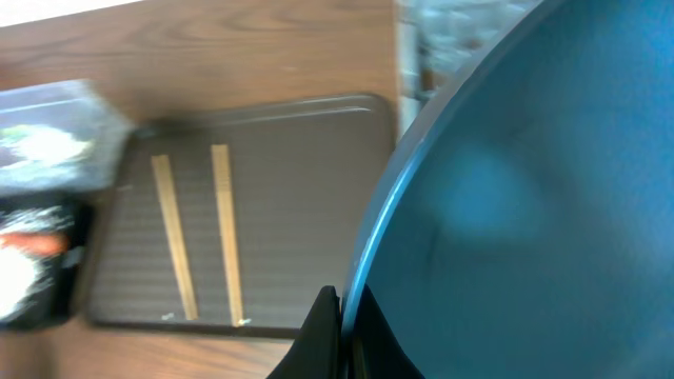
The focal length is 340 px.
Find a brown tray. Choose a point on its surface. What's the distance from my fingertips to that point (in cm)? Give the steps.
Where the fingertips would meet: at (333, 313), depth ≈ 9.5 cm
Brown tray: at (310, 145), depth ≈ 44.7 cm
Ahead = object depth - fingertip depth = 44.7 - 9.5 = 35.2 cm
Right of the fingertips ≈ -3.1 cm
Down from the fingertips ≈ -9.0 cm
Total distance = sqrt(ahead^2 + right^2 + down^2) = sqrt(35.2^2 + (-3.1)^2 + (-9.0)^2) = 36.5 cm
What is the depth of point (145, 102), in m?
0.555
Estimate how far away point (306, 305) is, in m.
0.371
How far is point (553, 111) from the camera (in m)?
0.110
